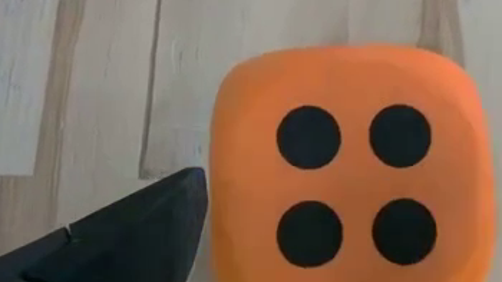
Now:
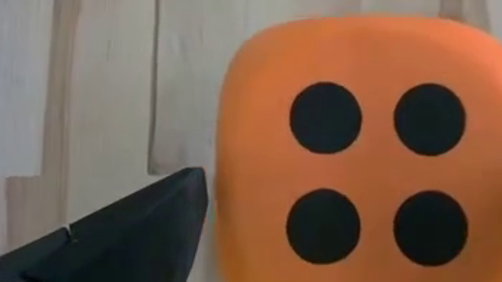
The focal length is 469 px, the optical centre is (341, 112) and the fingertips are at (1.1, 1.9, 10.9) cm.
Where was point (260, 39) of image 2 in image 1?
[256, 64]
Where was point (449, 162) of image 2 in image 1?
[418, 173]
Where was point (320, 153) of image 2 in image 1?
[305, 169]
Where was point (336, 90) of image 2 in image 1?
[318, 113]
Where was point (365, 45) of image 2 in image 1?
[347, 72]
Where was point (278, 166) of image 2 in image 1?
[268, 181]
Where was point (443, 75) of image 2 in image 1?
[413, 98]
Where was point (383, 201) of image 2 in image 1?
[361, 208]
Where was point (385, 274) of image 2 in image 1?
[365, 273]
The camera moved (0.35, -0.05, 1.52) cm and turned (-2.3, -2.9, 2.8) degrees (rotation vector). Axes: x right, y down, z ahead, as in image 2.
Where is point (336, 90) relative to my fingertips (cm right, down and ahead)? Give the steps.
Same point in image 1: (318, 113)
Lens distortion: small
With the camera's turn undone = (318, 113) rotated by (2.3, 2.9, -2.8) degrees = (341, 95)
Parallax in x = 341 - 336 = 5 px, too small to triangulate
Estimated depth ≈ 11.2 cm
Right of the camera = (x - centre x) * depth / focal length = (336 - 341) * 11.2 / 469 = -0.1 cm
Down from the camera = (y - centre y) * depth / focal length = (90 - 112) * 11.2 / 469 = -0.5 cm
From the fingertips = (right, down, depth) - fingertips = (-0.1, -0.5, 11.2) - (1.1, 1.9, 10.9) = (-1.2, -2.4, 0.3) cm
If I closed now, would that point be between the fingertips? no
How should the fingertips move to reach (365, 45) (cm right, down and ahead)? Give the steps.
Same point in image 1: (347, 72)
Lens distortion: small
With the camera's turn undone = (347, 72) rotated by (2.3, 2.9, -2.8) degrees = (368, 52)
Parallax in y = 52 - 45 = 7 px, too small to triangulate
Estimated depth ≈ 11.4 cm
Right of the camera = (x - centre x) * depth / focal length = (365 - 341) * 11.4 / 469 = 0.6 cm
Down from the camera = (y - centre y) * depth / focal length = (45 - 112) * 11.4 / 469 = -1.6 cm
From the fingertips = (right, down, depth) - fingertips = (0.6, -1.6, 11.4) - (1.1, 1.9, 10.9) = (-0.5, -3.5, 0.5) cm
If I closed now, would that point be between the fingertips? no
